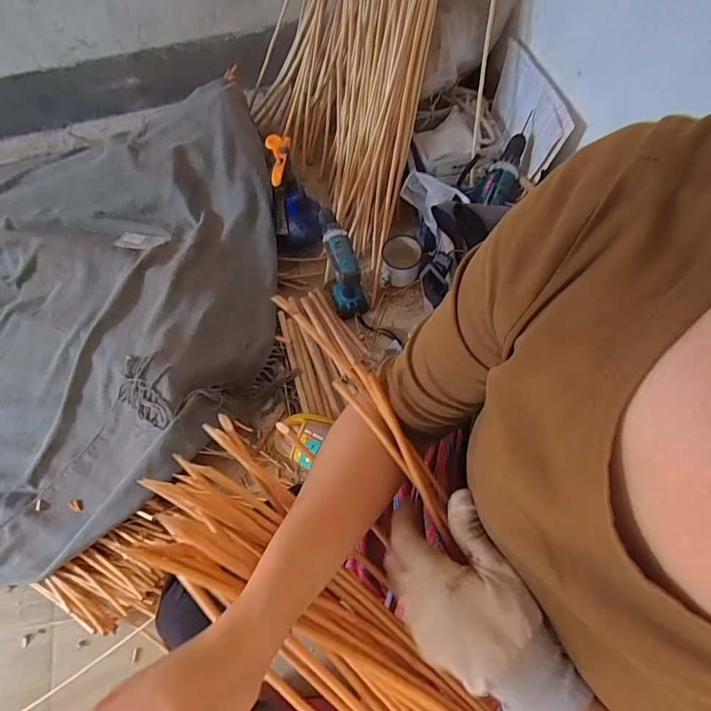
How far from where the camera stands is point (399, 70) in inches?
39.66

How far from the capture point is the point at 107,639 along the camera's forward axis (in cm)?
79.7

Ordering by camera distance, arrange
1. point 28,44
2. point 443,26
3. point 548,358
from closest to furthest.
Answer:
point 548,358
point 443,26
point 28,44

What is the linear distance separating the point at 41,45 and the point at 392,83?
2.799 ft

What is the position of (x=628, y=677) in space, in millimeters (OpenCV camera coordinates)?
(148, 175, 232)

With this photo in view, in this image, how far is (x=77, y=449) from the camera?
0.85m

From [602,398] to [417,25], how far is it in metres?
1.10

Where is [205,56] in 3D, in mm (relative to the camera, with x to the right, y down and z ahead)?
(-396, -792, 1132)

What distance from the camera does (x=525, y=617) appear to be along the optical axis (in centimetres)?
29.1

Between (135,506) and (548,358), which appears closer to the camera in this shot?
(548,358)

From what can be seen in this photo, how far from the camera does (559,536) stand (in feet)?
0.83

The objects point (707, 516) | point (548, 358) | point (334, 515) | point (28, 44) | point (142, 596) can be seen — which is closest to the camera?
point (707, 516)

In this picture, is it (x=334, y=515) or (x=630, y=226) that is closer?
(x=630, y=226)

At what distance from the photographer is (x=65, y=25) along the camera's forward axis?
99.9 cm

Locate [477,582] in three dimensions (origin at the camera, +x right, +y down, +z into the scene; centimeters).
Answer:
(8.7, 16.2, 30.5)

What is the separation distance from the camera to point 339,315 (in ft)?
3.32

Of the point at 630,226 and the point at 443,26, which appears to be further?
the point at 443,26

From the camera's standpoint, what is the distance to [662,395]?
19.5 cm

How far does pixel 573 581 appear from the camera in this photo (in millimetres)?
250

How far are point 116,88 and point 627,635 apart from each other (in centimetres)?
151.8

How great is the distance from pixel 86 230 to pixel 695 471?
1146mm

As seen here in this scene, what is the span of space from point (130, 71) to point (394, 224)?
31.97 inches

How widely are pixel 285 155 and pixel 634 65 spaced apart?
614 millimetres
